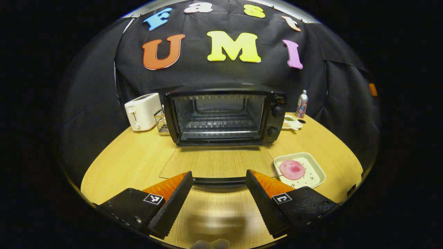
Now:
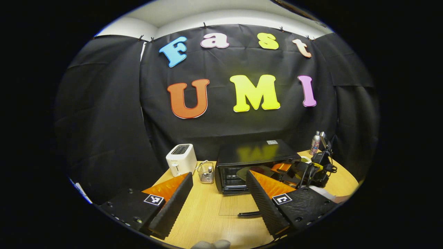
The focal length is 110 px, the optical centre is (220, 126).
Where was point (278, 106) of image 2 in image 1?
[258, 60]
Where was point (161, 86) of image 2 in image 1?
[137, 46]
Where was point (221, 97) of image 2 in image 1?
[196, 48]
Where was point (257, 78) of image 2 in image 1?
[237, 34]
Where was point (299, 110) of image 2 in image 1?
[282, 68]
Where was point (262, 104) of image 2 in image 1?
[240, 56]
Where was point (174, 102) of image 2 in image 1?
[146, 56]
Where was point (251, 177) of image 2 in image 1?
on the gripper
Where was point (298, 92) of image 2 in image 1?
[283, 53]
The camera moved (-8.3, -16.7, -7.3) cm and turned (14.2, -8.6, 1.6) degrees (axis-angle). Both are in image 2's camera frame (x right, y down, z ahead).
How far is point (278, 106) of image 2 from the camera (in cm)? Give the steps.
In image 1: (258, 60)
Lens distortion: too large to triangulate
Estimated depth ≈ 66.5 cm
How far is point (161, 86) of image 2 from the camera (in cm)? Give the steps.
In image 1: (137, 46)
Lens distortion: too large to triangulate
Estimated depth ≈ 64.8 cm
